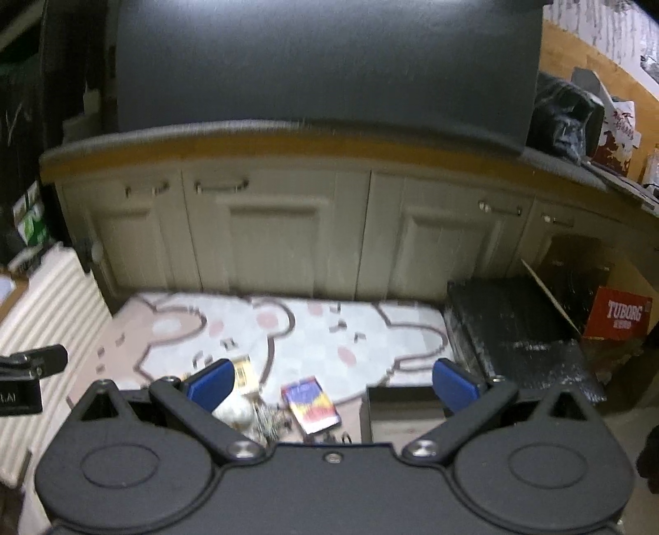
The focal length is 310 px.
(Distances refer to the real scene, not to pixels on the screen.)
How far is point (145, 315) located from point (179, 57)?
0.52m

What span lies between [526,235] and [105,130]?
41.11 inches

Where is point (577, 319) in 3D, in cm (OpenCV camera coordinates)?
(56.1, 7.9, 54.8)

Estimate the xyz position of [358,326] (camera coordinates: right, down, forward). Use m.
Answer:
(0.044, 0.080, 0.605)

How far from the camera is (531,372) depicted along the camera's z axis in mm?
424

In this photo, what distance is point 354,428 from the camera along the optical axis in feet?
1.39

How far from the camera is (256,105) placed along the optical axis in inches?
15.56

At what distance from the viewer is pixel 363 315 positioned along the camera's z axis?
63.1cm

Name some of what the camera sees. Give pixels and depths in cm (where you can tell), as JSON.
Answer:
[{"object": "red Tuborg carton", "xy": [619, 315]}, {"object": "shallow dark box", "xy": [396, 411], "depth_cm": 44.8}, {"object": "black ribbed case", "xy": [519, 332], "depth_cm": 49.3}]

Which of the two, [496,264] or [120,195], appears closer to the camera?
[120,195]

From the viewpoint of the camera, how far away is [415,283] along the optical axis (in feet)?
2.14

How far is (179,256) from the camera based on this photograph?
1.978 ft

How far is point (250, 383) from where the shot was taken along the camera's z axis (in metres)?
0.45

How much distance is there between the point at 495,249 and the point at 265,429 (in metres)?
0.56

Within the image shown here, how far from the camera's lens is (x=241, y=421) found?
1.270 ft

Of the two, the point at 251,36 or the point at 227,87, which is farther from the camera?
the point at 227,87

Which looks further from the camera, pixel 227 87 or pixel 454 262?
pixel 454 262

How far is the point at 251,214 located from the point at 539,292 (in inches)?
24.91
